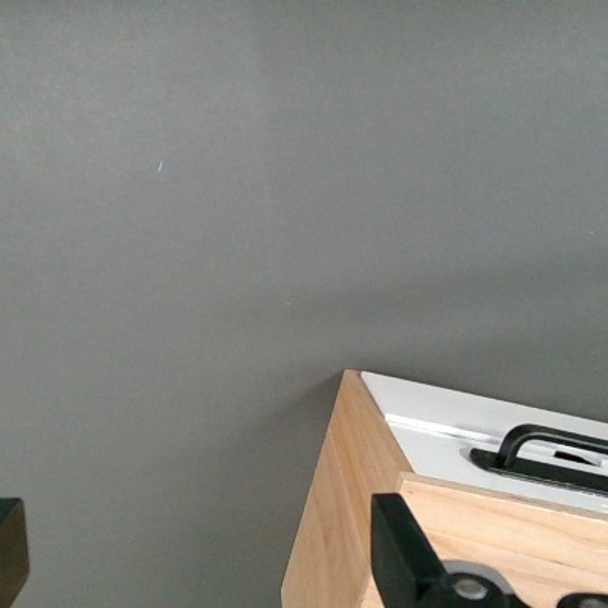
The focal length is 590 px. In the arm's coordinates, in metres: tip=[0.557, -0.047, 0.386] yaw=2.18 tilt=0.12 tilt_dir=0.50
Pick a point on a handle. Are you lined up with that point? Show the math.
Handle: pixel (527, 433)
Going straight down, the gripper lands at: (232, 291)
Gap right in the image ≈ 0.209 m
Gap up in the image ≈ -0.078 m
Image right, in the arm's axes = (cos(yaw), sin(yaw)) = (cos(2.18), sin(2.18)) = (-0.572, 0.820)
Image up, in the arm's axes = (-sin(yaw), cos(yaw)) = (-0.820, -0.572)
Move = gap right * image right + gap up * image up = 0.209 * (-0.572, 0.820) + (-0.078) * (-0.820, -0.572) = (-0.056, 0.216) m
New position = tip + move = (0.557, -0.047) + (-0.056, 0.216) = (0.501, 0.169) m
Length of the move = sqrt((-0.056)^2 + 0.216^2) = 0.223 m
Lined up (within 0.02 m)? 0.223 >= 0.02, so no
